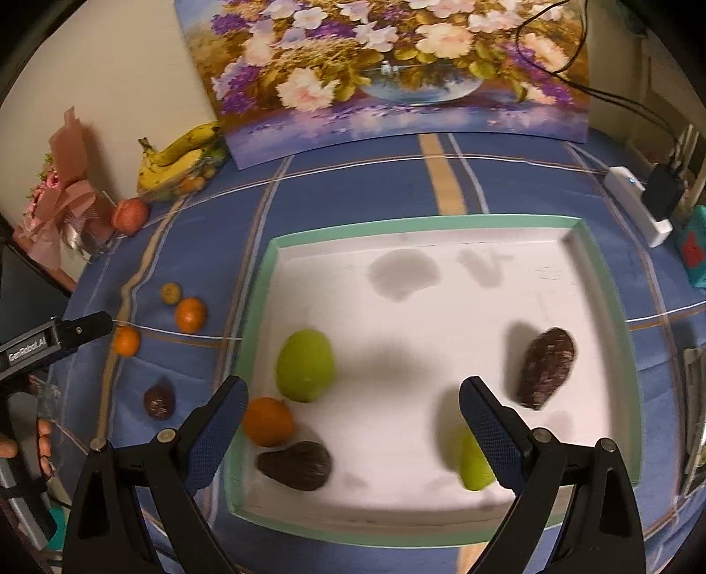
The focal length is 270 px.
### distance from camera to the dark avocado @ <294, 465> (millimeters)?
Roughly 145 mm.

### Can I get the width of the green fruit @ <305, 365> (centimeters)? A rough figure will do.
Roughly 4 cm.

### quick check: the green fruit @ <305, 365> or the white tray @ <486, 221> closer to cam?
The green fruit.

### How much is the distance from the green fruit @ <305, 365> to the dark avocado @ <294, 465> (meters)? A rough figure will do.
Roughly 0.07 m.

